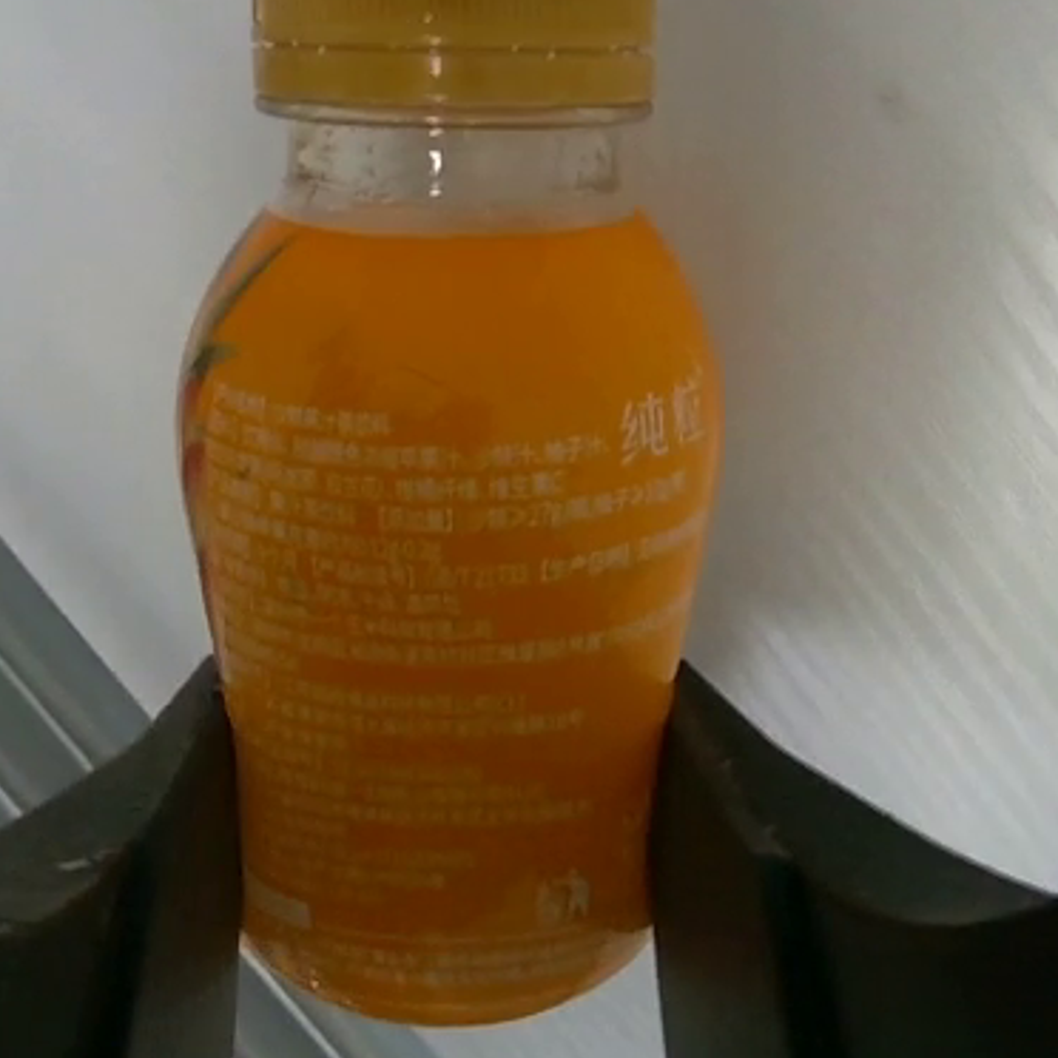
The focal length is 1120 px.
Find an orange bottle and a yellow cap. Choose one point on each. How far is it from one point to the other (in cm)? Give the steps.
Orange bottle: at (447, 373), depth ≈ 9.9 cm
Yellow cap: at (410, 1), depth ≈ 9.7 cm
Difference across the image ≈ 3.3 cm
Depth difference = 9.9 − 9.7 = 0.2 cm
Distance = √(difference across the image² + depth difference²) = √(3.3² + 0.2²) = 3.3 cm
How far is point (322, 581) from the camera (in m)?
0.105
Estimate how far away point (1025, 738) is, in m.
0.153
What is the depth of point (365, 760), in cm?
11.1
